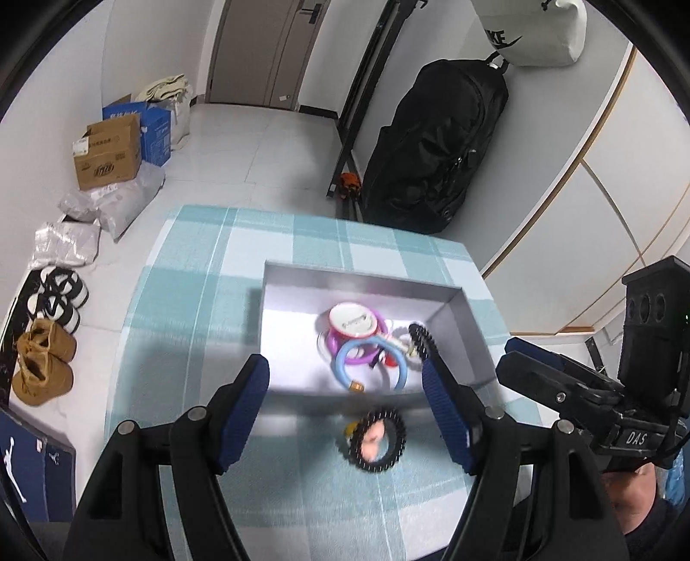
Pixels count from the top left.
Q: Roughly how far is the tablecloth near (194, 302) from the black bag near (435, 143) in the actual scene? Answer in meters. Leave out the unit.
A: 0.452
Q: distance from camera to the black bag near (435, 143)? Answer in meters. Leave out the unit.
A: 0.403
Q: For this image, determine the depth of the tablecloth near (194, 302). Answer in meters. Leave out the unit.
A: 0.210
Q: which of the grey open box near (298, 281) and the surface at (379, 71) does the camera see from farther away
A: surface at (379, 71)
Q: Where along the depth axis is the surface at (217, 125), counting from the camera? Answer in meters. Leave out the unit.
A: 1.385
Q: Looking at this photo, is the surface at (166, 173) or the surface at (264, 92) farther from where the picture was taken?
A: surface at (264, 92)
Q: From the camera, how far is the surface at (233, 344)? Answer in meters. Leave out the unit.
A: 0.202
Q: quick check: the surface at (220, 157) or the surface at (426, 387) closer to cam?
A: surface at (426, 387)
